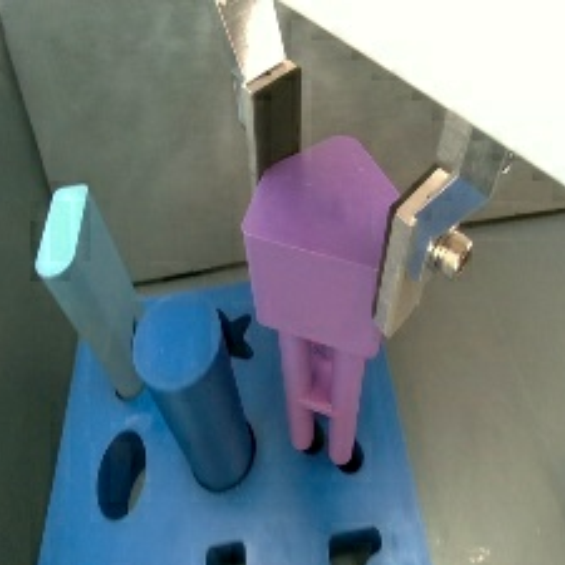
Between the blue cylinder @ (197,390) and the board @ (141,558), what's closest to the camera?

The blue cylinder.

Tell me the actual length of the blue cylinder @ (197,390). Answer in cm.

About 10.1 centimeters.

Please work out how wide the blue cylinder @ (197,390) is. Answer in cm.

About 3.7 centimeters.

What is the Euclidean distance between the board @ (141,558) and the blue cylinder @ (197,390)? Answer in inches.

About 4.5 inches.

